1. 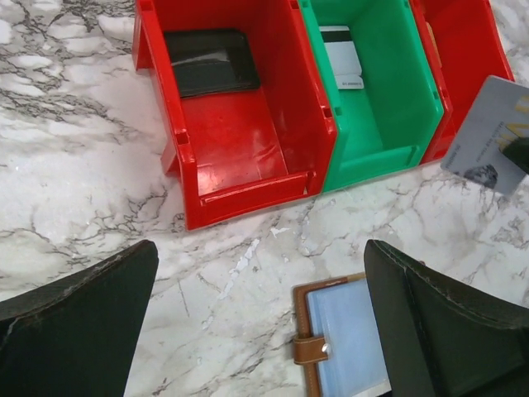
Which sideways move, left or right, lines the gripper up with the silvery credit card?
right
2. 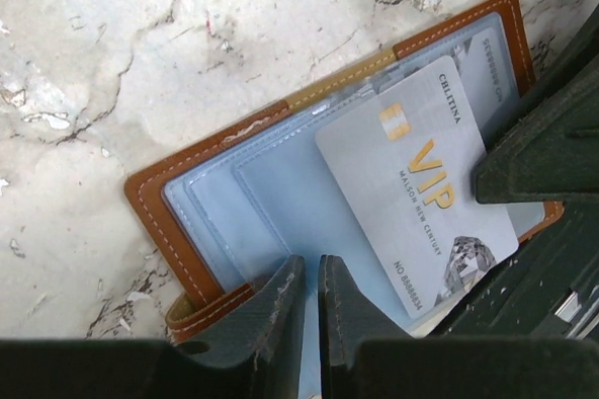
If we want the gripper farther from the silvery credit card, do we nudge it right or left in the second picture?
left
